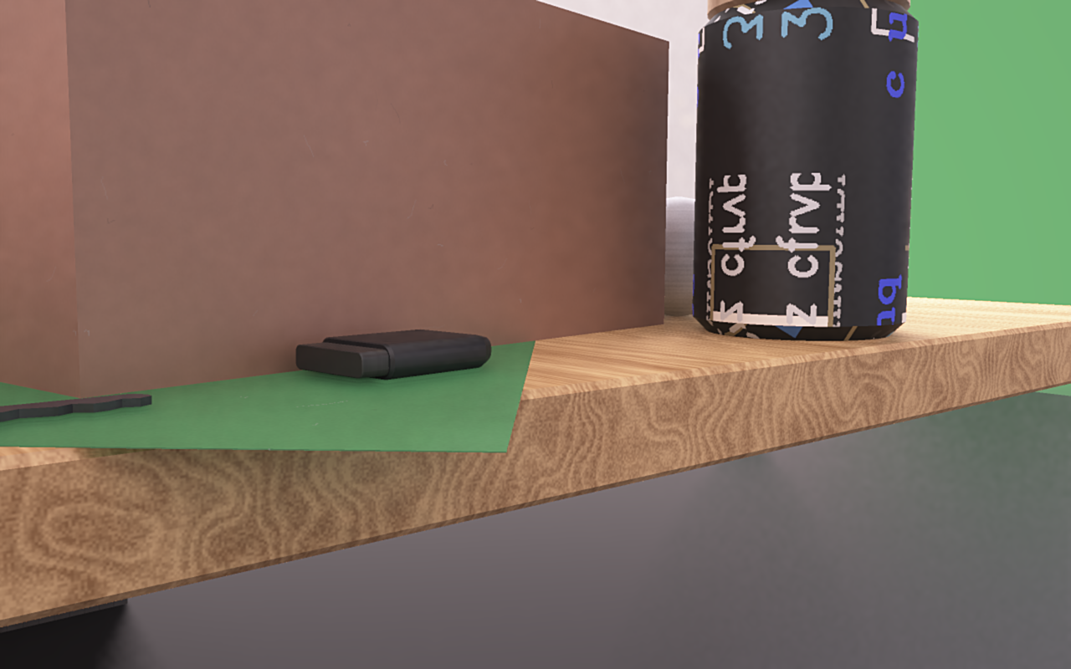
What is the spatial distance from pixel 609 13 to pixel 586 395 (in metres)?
4.18

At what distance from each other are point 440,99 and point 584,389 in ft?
0.37

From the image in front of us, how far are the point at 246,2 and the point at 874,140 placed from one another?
221mm

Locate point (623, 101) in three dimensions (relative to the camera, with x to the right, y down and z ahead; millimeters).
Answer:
(35, -93, 396)

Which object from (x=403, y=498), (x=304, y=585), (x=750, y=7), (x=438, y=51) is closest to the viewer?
(x=403, y=498)

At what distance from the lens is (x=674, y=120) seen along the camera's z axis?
445.3 centimetres

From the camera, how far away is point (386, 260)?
30.0 cm

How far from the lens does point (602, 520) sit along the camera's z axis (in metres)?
2.46

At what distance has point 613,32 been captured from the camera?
0.39 metres

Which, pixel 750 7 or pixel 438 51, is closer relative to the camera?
pixel 438 51

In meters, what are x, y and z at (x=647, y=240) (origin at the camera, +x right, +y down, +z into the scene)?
(0.047, -0.039, 0.417)

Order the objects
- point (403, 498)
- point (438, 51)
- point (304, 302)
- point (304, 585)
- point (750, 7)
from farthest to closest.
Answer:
point (304, 585) → point (750, 7) → point (438, 51) → point (304, 302) → point (403, 498)

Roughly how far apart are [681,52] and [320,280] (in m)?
4.40

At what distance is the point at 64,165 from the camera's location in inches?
8.85

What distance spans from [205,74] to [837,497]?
264.6cm

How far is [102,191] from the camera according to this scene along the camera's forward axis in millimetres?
229

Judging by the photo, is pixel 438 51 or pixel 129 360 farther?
pixel 438 51

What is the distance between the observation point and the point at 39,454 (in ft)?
0.57

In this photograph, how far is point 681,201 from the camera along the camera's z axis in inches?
18.19

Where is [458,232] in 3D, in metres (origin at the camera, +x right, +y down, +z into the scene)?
(-0.025, -0.033, 0.324)

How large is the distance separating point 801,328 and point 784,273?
21mm

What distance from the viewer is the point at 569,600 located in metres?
1.92

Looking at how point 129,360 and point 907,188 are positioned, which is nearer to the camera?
point 129,360
